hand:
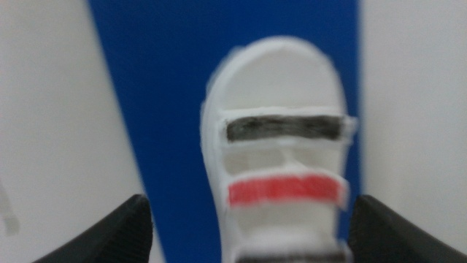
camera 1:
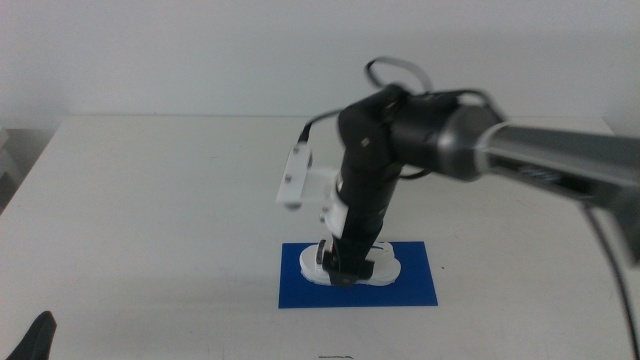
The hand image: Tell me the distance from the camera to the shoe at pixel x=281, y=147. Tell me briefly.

That's 15cm.

